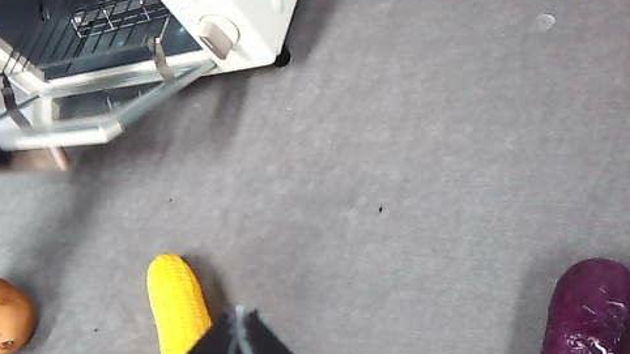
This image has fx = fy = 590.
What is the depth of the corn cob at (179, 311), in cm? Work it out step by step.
Actual span ≈ 4.7 cm
Endpoints: (151, 317), (208, 307)
Span in the image = √((208 - 151)² + (317 - 307)²) = 58 px
Depth = focal length × actual span / span in the image = 590 × 4.7 / 58 = 47.8 cm
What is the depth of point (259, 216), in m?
0.493
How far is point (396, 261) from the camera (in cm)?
40.8
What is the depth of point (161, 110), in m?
0.638
